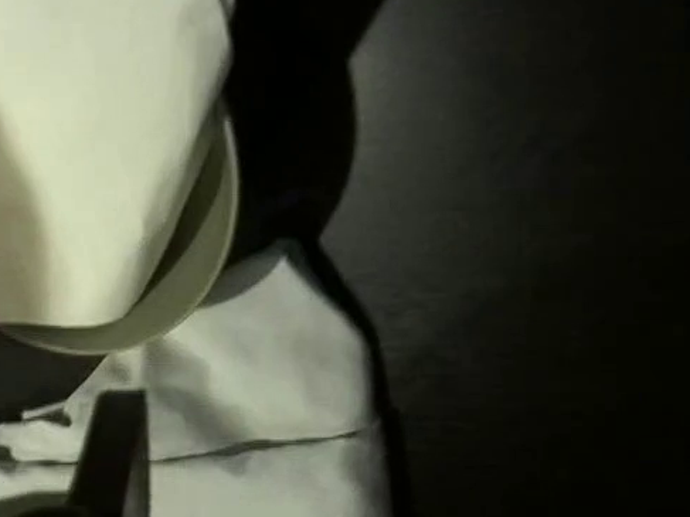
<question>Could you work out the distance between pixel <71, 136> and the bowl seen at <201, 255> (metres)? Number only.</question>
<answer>0.070</answer>
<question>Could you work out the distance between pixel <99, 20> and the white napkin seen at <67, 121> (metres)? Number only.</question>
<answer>0.046</answer>
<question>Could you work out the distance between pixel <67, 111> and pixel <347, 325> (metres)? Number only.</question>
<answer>0.149</answer>
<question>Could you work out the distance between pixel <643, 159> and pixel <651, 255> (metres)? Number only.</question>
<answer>0.037</answer>
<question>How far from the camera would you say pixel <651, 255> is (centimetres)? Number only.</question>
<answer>40.0</answer>
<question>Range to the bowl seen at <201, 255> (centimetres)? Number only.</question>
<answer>41.0</answer>
